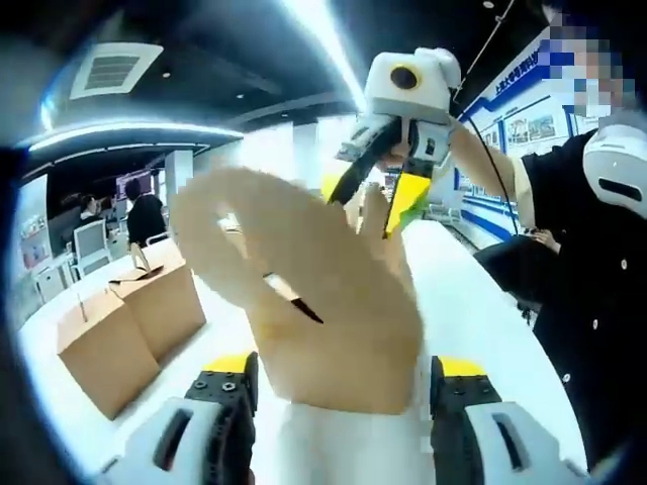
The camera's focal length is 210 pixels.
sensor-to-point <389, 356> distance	10 centimetres
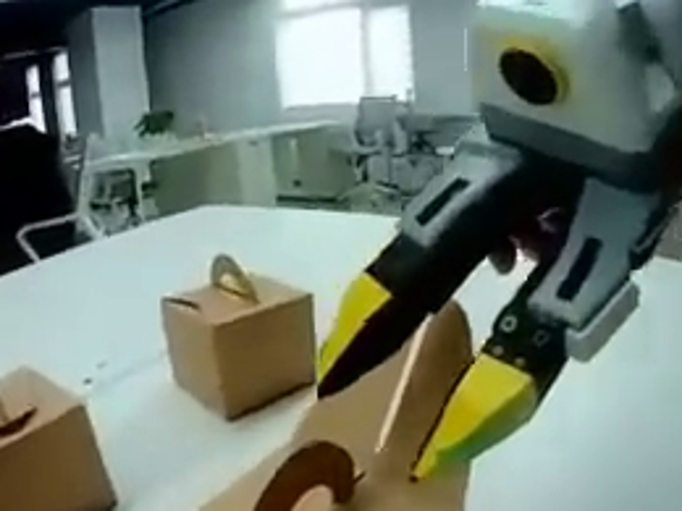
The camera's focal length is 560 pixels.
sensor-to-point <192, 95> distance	602 centimetres
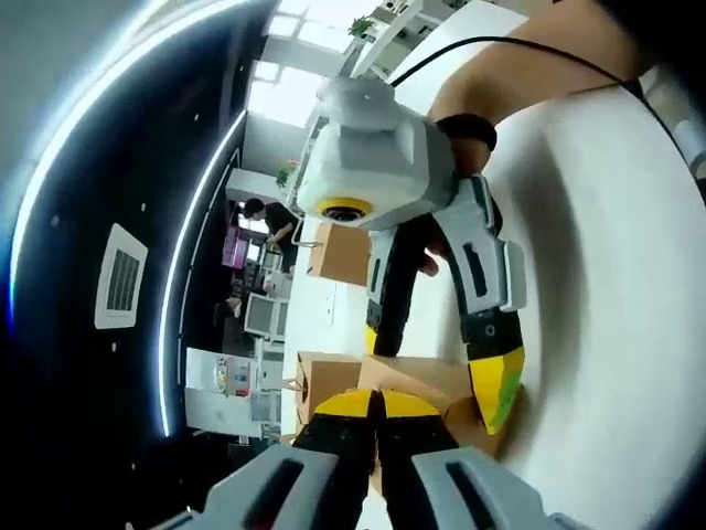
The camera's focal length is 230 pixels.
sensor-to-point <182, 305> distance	364 centimetres
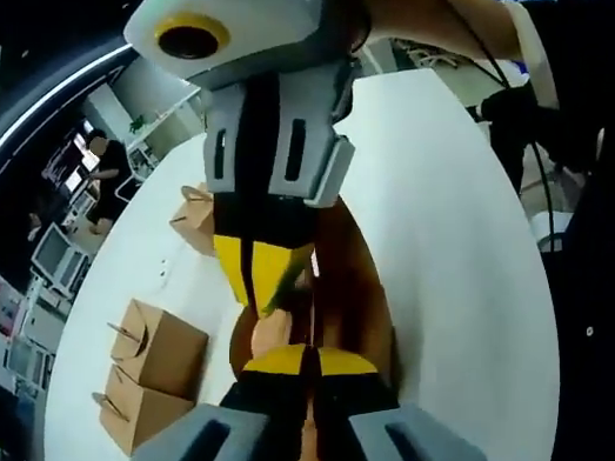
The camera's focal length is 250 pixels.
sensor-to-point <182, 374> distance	24 centimetres
